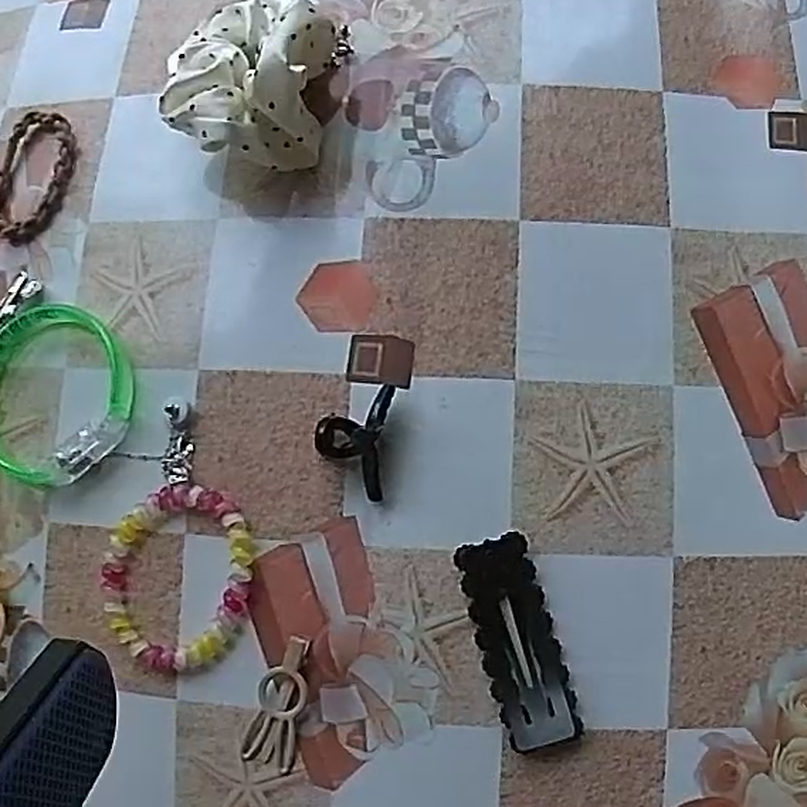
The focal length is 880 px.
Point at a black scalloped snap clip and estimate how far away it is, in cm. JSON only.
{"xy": [521, 658], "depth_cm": 31.4}
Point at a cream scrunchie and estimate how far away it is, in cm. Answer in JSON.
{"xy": [237, 75], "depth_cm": 33.2}
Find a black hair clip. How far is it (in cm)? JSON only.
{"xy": [341, 440], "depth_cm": 33.7}
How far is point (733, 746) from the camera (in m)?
0.31
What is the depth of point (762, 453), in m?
0.33
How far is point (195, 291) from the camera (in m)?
0.35
